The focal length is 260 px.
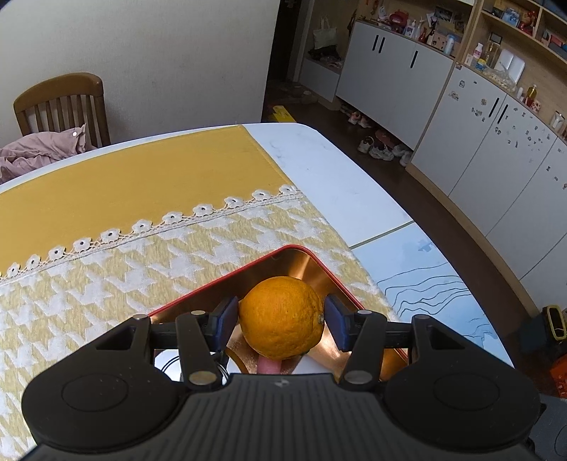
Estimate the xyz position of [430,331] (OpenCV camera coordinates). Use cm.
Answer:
(5.5, 3.5, 8.3)

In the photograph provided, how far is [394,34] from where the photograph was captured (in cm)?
144.5

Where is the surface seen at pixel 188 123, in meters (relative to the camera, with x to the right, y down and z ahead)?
(-0.405, -0.494, 1.037)

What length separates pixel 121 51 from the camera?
64.5cm

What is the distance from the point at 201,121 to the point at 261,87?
31.3cm

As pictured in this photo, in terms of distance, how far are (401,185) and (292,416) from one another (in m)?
1.94

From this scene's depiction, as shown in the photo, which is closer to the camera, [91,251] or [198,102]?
[91,251]

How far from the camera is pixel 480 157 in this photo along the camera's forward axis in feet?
4.26

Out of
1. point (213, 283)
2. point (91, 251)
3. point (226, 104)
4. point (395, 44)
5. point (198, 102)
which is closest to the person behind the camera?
point (213, 283)

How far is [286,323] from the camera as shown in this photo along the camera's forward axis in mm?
125

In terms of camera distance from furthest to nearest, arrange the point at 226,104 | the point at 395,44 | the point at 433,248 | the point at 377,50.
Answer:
the point at 377,50, the point at 395,44, the point at 226,104, the point at 433,248

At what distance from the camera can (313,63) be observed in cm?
233.0

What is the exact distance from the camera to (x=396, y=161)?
1943 mm

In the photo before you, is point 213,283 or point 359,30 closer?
point 213,283

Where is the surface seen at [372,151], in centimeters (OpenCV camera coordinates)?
(69.5, -65.3, 187.9)

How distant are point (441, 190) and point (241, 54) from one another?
5.189 ft

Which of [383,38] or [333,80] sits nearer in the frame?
[383,38]

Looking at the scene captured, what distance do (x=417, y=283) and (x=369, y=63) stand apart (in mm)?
2185

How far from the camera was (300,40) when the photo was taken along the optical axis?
226.5cm

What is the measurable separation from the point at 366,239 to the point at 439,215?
5.447 ft

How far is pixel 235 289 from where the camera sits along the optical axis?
179mm

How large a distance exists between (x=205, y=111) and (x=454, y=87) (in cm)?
155.7

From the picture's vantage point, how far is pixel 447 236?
4.881 feet
